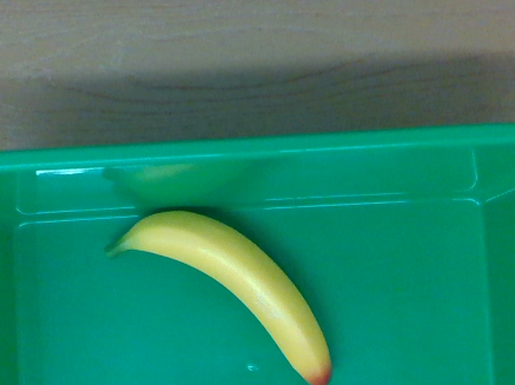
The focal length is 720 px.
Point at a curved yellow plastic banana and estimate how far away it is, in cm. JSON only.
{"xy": [191, 238], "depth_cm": 49.7}
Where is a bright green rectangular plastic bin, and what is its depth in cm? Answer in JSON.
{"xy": [73, 382], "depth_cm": 53.1}
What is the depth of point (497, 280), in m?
0.511
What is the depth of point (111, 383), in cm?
53.0
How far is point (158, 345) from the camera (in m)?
0.530
